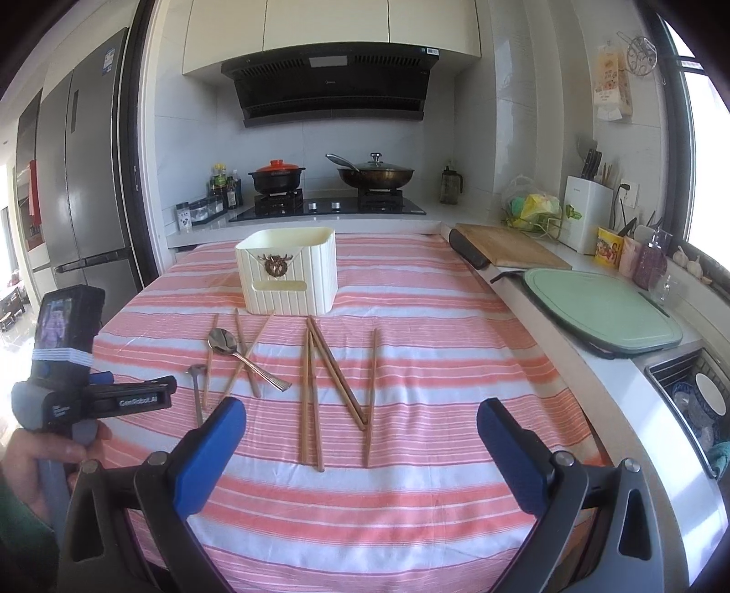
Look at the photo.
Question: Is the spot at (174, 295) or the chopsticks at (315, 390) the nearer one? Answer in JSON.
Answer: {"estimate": "chopsticks at (315, 390)"}

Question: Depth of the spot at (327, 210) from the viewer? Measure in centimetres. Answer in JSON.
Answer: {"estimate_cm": 96.7}

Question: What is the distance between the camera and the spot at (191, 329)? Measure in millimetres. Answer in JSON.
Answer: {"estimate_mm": 433}

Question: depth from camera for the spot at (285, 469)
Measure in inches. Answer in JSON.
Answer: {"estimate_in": 9.1}

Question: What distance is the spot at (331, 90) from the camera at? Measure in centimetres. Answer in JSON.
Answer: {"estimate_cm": 95.4}

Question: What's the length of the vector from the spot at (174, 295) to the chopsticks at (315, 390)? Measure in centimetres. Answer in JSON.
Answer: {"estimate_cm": 45.8}

